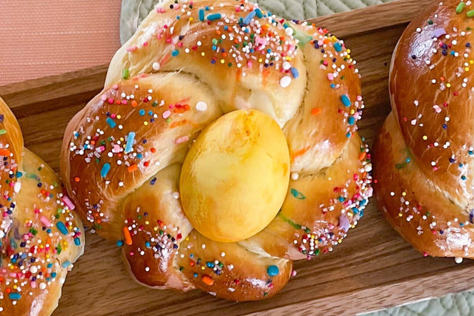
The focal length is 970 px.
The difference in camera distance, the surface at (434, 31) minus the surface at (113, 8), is -7.6 cm.
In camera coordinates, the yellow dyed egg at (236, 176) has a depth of 37.8 cm.
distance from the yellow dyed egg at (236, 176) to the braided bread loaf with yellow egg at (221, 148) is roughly 1.3 cm
